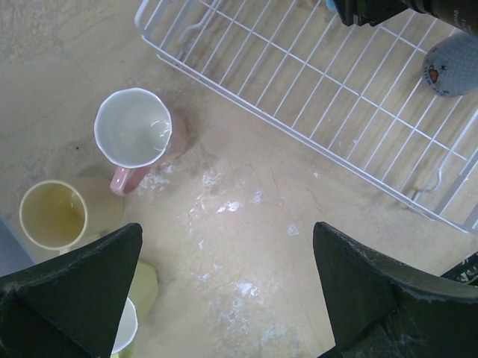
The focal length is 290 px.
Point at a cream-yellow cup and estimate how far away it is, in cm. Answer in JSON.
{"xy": [65, 212], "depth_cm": 38.3}
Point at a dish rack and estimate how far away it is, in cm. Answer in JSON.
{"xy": [340, 87], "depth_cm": 39.7}
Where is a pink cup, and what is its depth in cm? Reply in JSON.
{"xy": [138, 134], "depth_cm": 38.7}
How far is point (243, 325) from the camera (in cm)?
42.8
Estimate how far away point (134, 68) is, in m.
0.406
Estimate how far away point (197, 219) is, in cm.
41.8
